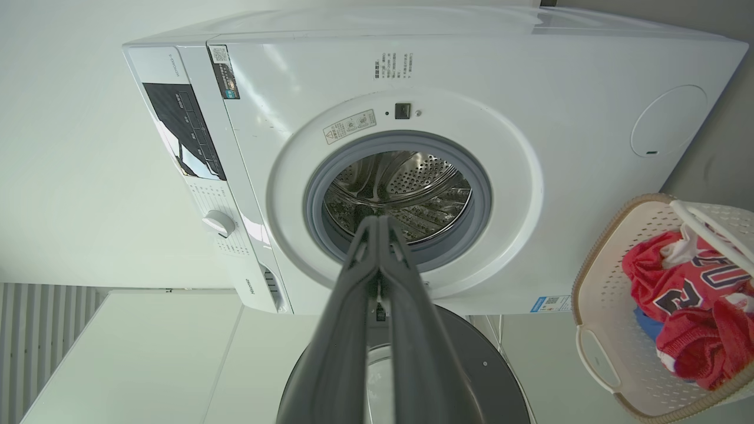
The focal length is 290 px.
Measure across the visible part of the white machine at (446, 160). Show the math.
True size ~ 81.5 cm
Edge pixels: (175, 160), (677, 160)
Size in pixels = 677 - 175 = 502 px
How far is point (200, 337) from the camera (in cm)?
137.1
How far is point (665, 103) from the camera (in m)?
0.39
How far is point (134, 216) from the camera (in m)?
1.36
